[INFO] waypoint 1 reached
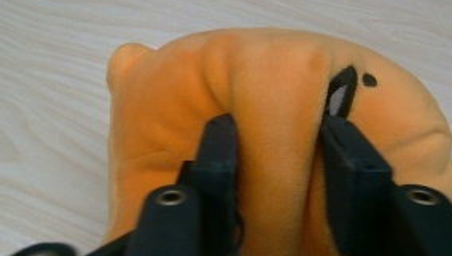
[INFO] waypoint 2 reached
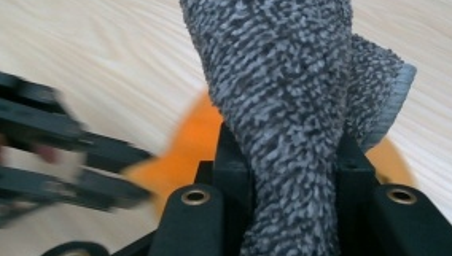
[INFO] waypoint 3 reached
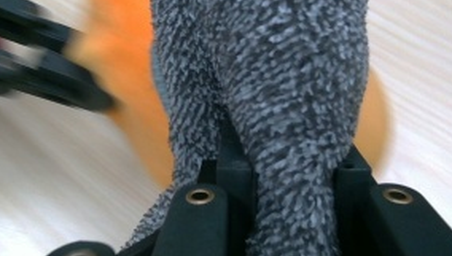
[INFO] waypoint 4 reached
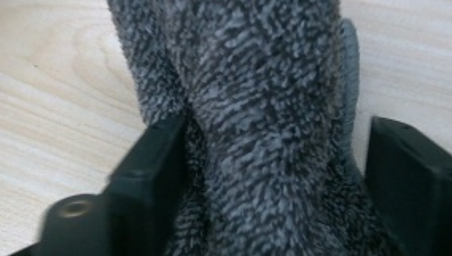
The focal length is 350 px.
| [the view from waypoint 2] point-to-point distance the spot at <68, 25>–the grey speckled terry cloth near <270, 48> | 333 mm |
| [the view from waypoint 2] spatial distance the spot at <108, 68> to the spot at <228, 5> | 264 mm |
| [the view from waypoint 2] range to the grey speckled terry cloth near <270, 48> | 75 mm |
